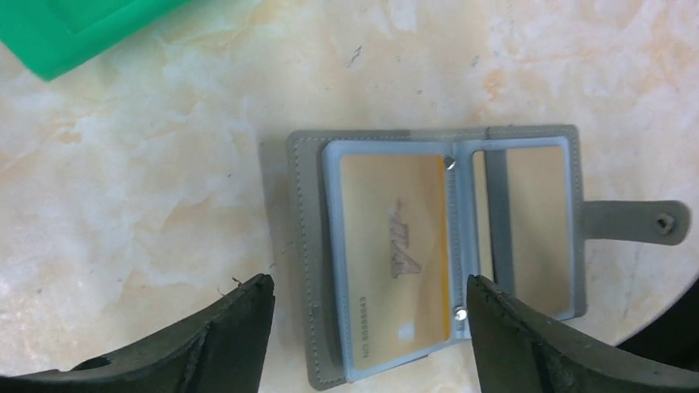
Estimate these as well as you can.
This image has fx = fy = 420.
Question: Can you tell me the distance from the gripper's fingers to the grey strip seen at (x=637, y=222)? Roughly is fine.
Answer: About 15 cm.

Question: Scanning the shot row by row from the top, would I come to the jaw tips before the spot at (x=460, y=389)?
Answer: Yes.

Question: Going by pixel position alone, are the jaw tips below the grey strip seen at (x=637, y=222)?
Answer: Yes.

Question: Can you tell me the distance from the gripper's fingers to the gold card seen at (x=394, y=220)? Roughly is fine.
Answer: About 4 cm.

